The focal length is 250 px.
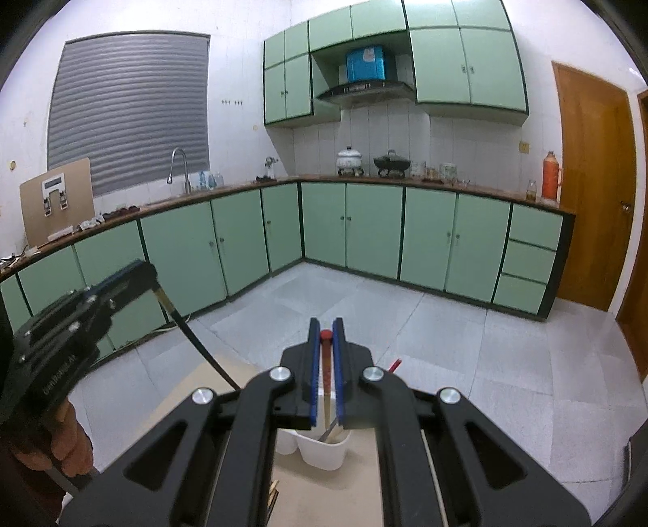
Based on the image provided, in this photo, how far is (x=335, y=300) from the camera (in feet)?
5.659

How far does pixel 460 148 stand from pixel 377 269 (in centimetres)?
124.8

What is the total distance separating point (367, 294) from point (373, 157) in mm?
1292

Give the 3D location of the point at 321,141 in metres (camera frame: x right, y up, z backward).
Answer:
(-0.044, 1.327, -2.417)

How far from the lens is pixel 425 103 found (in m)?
1.341

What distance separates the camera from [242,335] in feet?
4.542

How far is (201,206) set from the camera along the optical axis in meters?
1.393

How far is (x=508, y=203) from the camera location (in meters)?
1.176

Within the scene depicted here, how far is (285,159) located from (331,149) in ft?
1.812

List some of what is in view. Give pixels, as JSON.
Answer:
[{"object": "tan table", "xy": [335, 498]}, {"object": "red-tipped chopstick", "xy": [326, 377]}]

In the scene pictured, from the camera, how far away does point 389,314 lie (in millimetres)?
1543

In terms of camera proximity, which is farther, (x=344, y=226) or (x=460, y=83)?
(x=344, y=226)

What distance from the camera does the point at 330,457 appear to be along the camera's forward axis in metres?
0.262

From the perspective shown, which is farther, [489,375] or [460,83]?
[460,83]

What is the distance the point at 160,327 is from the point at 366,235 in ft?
5.365

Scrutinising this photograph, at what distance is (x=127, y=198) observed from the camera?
1.378 meters

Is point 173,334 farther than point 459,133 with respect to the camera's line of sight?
No

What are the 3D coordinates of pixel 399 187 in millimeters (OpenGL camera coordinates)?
(503, 542, -1600)
